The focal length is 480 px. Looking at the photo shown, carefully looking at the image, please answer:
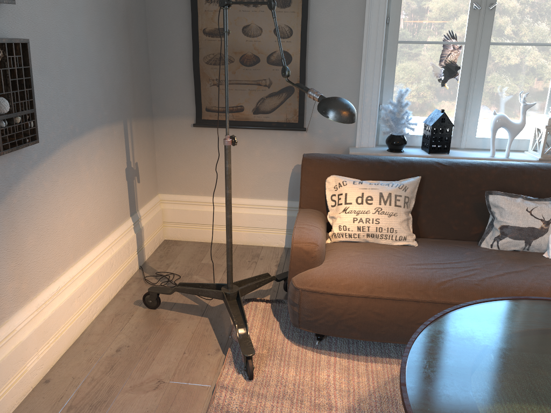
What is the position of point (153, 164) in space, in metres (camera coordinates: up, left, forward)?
(0.28, 0.88, 3.44)

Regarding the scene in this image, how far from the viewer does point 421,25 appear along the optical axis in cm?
303

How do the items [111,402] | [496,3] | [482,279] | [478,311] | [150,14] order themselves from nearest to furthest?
[478,311] → [111,402] → [482,279] → [496,3] → [150,14]

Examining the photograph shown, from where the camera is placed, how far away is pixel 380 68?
309cm

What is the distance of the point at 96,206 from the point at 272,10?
4.79ft

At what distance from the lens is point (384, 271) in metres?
2.24

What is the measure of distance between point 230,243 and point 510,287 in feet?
4.36

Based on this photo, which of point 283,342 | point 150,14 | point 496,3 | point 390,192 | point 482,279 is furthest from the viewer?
point 150,14

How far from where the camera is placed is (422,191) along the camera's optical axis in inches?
106

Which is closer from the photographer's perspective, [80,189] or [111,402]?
[111,402]

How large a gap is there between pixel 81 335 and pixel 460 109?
2.67m

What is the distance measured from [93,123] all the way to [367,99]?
5.61 ft

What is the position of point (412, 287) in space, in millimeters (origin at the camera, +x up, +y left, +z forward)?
(-381, -624, 2165)

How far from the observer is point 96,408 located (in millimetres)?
1978

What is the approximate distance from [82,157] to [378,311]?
5.45ft

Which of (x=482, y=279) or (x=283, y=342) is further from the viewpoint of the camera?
(x=283, y=342)

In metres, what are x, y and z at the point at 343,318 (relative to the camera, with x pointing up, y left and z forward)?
(-0.53, -0.31, 2.19)

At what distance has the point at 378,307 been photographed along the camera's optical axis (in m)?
2.16

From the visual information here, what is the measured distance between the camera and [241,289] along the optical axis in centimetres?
254

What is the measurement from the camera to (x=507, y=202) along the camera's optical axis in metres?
2.45

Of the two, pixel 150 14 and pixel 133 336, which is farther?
pixel 150 14

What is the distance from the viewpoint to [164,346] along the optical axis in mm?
2387

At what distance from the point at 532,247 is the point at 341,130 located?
1386mm
